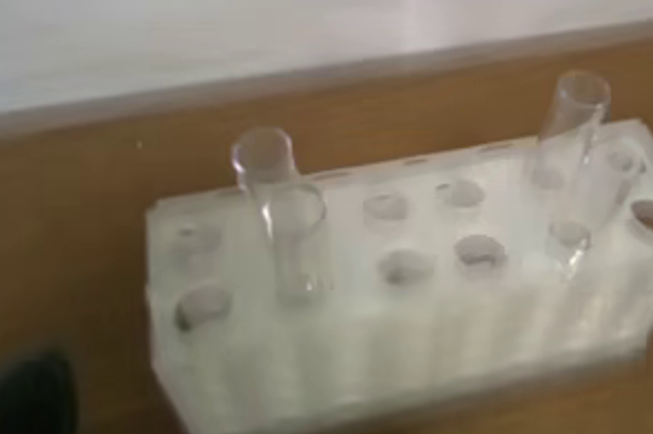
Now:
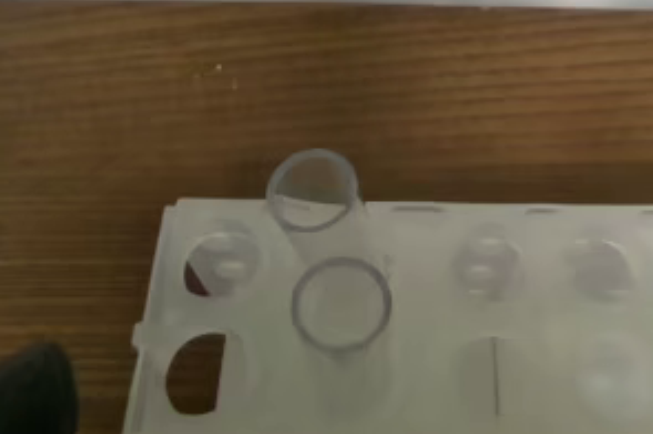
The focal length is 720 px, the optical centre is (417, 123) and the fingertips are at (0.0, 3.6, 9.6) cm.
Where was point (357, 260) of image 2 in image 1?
[297, 185]
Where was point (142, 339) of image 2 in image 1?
[152, 296]
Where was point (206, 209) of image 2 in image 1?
[177, 206]
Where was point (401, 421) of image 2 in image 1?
[345, 312]
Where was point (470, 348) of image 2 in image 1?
[383, 260]
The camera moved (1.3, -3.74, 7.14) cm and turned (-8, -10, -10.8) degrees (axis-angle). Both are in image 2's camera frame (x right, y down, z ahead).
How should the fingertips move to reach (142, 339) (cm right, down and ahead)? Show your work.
Same point in image 1: (152, 296)
Lens distortion: small
With the camera's turn undone = (152, 296) rotated by (8, 10, 10.8) degrees = (274, 150)
Parallax in y = 150 - 339 = -189 px
Pixels from centre = 150 - 123 = 27 px
Depth = (focal length · move down - pixels from centre · move ahead) / parallax = (720 · (-3.74) - 27 · 7.14) / (-189) = (-2692.8 - 192.78) / (-189) = -2885.58 / (-189) = 15.3 cm
Right of the camera = (x - centre x) · depth / focal length = (142 - 417) · 15.3 / 720 = -5.8 cm
Down from the camera = (y - centre y) · depth / focal length = (339 - 123) · 15.3 / 720 = 4.6 cm
From the fingertips = (right, down, depth) - fingertips = (-5.8, 4.6, 15.3) - (0.0, 3.6, 9.6) = (-5.8, 1.0, 5.7) cm
Would closing now pinch that exact spot? no
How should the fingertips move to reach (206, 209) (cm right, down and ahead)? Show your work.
Same point in image 1: (177, 206)
Lens distortion: small
With the camera's turn undone = (177, 206) rotated by (8, 10, 10.8) degrees = (309, 71)
Parallax in y = 71 - 209 = -138 px
Pixels from centre = 71 - 123 = -52 px
Depth = (focal length · move down - pixels from centre · move ahead) / parallax = (720 · (-3.74) - (-52) · 7.14) / (-138) = (-2692.8 - (-371.28)) / (-138) = -2321.52 / (-138) = 16.8 cm
Right of the camera = (x - centre x) · depth / focal length = (206 - 417) · 16.8 / 720 = -4.9 cm
Down from the camera = (y - centre y) · depth / focal length = (209 - 123) · 16.8 / 720 = 2.0 cm
From the fingertips = (right, down, depth) - fingertips = (-4.9, 2.0, 16.8) - (0.0, 3.6, 9.6) = (-4.9, -1.6, 7.2) cm
Would closing now pinch that exact spot? no
